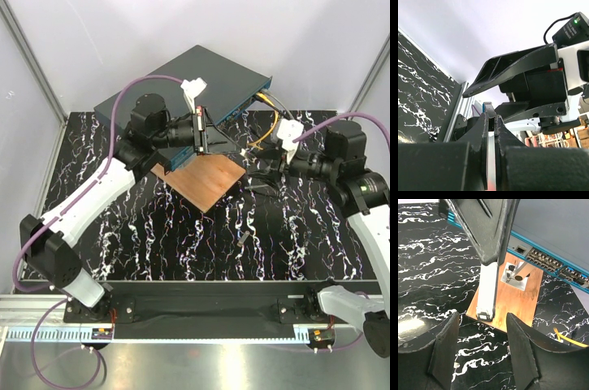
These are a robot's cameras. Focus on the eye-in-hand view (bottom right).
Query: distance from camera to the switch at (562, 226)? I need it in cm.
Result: 29.6
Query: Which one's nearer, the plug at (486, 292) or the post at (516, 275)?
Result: plug
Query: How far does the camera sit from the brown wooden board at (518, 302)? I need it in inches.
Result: 22.2
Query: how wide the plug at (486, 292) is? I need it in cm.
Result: 1.4
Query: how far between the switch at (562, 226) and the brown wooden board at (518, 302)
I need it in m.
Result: 0.311
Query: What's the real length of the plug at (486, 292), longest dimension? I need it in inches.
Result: 1.7
